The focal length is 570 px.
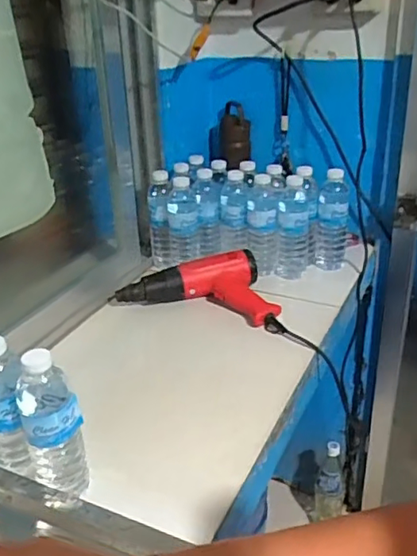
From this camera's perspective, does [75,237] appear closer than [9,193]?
No

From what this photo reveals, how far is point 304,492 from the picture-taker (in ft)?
5.408

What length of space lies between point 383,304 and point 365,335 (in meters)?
0.094

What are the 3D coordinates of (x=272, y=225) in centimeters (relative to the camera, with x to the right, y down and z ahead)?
(12.3, -10.1, 110.2)

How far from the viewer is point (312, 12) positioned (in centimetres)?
104.8

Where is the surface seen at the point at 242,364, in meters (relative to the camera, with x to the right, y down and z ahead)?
(0.061, 0.155, 1.004)

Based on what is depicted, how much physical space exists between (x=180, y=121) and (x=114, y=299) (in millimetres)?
406

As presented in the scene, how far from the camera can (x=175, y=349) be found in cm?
104.7

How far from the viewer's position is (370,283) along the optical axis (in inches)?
50.65

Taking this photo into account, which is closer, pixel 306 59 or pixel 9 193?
pixel 9 193

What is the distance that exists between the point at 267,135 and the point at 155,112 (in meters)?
0.257

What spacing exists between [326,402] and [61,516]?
101.7 cm

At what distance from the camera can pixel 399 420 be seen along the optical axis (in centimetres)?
210.9

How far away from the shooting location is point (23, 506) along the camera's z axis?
2.072ft

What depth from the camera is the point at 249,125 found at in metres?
1.255

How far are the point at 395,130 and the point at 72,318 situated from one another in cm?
73.5

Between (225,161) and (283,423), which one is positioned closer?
(283,423)

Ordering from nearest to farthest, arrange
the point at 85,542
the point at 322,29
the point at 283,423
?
1. the point at 85,542
2. the point at 283,423
3. the point at 322,29

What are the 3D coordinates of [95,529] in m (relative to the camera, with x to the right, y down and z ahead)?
(-0.120, 0.268, 0.597)

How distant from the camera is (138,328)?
1.066m

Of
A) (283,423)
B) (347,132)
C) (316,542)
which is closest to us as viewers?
(316,542)

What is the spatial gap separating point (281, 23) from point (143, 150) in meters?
0.362

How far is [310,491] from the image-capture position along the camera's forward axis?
163.4 cm
